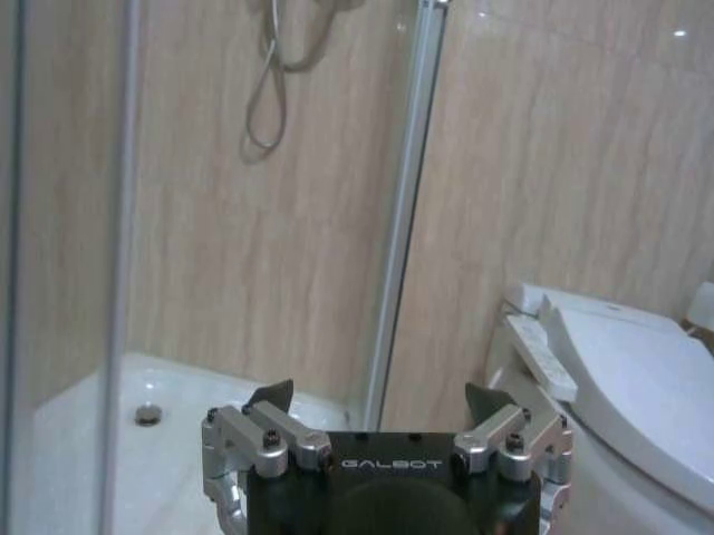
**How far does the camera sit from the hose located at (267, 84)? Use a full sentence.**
In this image, the depth of the hose located at (267, 84) is roughly 115.8 centimetres.

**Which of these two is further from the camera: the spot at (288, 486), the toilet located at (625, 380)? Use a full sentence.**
Depth comparison of the spot at (288, 486) and the toilet located at (625, 380): the farther is the toilet located at (625, 380).

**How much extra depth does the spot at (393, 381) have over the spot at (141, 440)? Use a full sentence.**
The spot at (393, 381) is more remote from the camera than the spot at (141, 440) by 27.6 centimetres.

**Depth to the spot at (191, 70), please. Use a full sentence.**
In this image, the depth of the spot at (191, 70) is roughly 114.5 centimetres.

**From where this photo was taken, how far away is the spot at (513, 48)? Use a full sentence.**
The spot at (513, 48) sits 117.5 centimetres from the camera.

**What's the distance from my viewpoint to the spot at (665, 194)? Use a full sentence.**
Along the camera's viewing axis, the spot at (665, 194) is 123.9 centimetres out.

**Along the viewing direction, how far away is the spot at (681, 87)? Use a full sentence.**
The camera sees the spot at (681, 87) at a depth of 120.3 centimetres.

